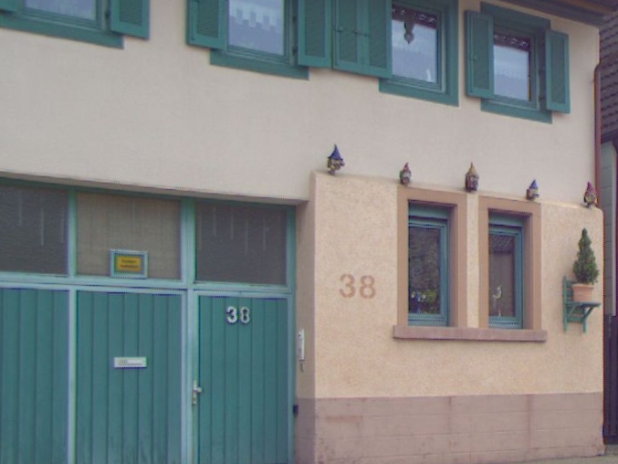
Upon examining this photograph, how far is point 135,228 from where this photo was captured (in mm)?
10034

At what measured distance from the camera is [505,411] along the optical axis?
10.9 m

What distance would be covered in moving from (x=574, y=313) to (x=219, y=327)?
463cm

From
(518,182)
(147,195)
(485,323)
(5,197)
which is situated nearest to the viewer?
(5,197)

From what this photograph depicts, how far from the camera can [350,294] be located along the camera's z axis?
1030 centimetres

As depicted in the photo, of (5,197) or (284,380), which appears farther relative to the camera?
(284,380)

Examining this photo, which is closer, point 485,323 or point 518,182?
point 485,323

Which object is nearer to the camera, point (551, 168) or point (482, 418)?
point (482, 418)

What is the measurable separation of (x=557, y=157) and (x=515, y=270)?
1.67 meters

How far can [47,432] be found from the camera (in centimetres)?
939

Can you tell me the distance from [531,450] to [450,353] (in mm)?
1690

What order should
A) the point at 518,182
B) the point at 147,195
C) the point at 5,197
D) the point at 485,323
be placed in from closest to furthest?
the point at 5,197
the point at 147,195
the point at 485,323
the point at 518,182

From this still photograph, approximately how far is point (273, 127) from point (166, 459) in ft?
12.0

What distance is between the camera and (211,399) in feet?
32.9

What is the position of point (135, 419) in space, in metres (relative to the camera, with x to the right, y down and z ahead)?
(-1.79, 1.90, 9.72)

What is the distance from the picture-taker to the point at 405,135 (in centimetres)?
1099

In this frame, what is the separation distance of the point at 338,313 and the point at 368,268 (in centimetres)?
62

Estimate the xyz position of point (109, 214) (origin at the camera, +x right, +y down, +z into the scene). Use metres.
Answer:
(-2.02, -0.15, 9.96)

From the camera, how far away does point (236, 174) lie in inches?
398

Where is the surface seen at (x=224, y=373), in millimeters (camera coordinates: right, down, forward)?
(-917, 1498, 10144)

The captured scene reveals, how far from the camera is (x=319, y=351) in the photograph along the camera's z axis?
10.1 meters

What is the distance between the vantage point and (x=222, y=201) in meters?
10.5

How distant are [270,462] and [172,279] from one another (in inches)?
87.2
